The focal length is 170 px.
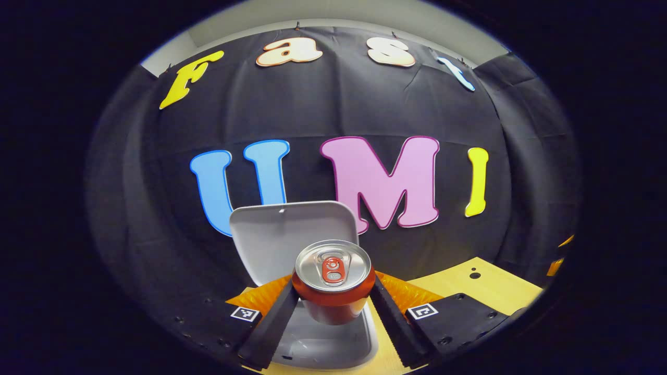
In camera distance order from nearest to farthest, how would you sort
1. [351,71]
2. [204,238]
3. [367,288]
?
[367,288] → [351,71] → [204,238]

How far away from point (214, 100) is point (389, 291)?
661mm

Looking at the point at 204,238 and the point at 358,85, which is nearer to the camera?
the point at 358,85

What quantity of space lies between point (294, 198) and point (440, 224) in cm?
50.1

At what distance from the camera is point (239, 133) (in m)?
0.397

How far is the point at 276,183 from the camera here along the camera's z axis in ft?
1.421

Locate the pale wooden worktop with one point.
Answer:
[484,286]

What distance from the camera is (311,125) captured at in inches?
16.18

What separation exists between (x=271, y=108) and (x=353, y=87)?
24.6cm

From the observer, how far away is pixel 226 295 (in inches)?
20.22

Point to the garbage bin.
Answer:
[323, 346]

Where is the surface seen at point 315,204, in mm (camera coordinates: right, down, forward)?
(-24, 18, 212)

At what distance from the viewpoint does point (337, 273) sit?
0.102 meters

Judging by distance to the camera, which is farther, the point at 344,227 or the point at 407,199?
the point at 407,199

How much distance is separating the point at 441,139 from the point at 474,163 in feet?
0.646

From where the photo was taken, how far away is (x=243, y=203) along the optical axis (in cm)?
43.7

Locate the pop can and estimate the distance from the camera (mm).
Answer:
[333,281], 97 mm

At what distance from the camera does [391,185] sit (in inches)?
17.75

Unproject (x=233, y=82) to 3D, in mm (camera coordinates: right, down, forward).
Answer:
(-330, -411, 354)

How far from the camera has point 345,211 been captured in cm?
21.7
